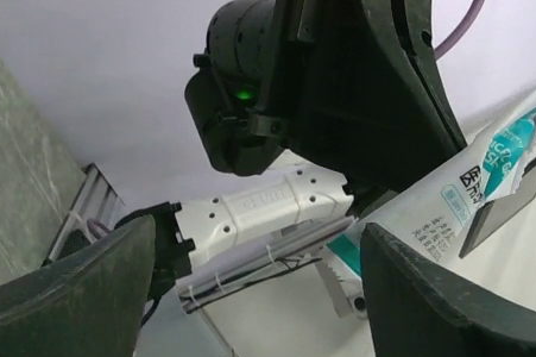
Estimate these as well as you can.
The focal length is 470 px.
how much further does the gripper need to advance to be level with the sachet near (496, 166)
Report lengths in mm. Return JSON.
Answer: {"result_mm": 15}
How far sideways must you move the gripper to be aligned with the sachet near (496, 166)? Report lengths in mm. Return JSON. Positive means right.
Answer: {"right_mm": 76}
